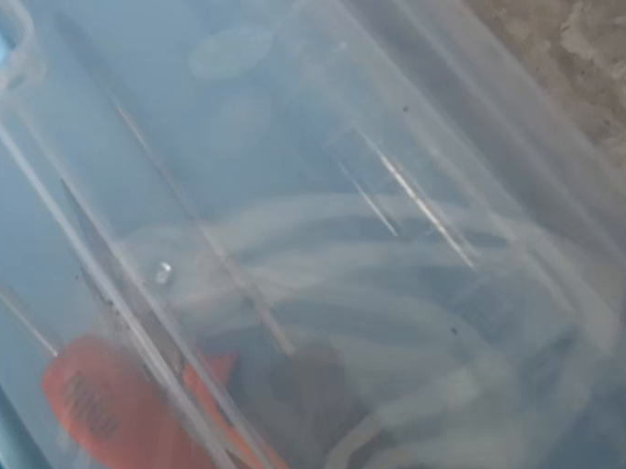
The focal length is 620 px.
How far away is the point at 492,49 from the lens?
23.6cm

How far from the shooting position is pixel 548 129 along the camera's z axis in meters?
0.234

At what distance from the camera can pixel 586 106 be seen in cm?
23.7

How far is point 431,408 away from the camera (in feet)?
0.700

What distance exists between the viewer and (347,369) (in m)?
0.211
